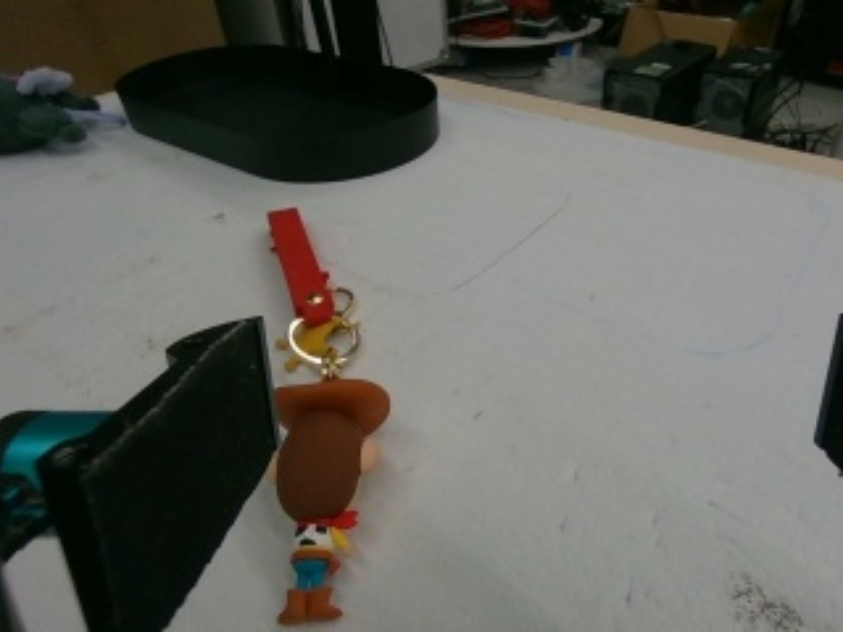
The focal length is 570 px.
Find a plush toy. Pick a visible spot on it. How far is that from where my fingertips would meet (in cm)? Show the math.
Where the fingertips would meet: pixel (529, 348), depth ≈ 11.2 cm
Plush toy: pixel (9, 111), depth ≈ 40.5 cm
Forward = object depth − fingertip depth = 40.5 − 11.2 = 29.3 cm
Right of the fingertips ≈ -34.7 cm
Down from the fingertips ≈ -15.1 cm
Distance = √(forward² + right² + down²) = √(29.3² + (-34.7)² + (-15.1)²) = 47.9 cm
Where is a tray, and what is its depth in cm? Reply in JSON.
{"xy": [304, 117], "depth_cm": 46.6}
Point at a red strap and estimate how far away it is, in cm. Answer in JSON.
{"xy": [309, 283], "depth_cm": 25.7}
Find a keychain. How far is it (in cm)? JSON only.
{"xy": [330, 412], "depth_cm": 18.2}
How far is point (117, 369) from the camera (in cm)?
23.6
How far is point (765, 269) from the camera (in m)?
0.275
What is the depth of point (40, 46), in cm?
148.6
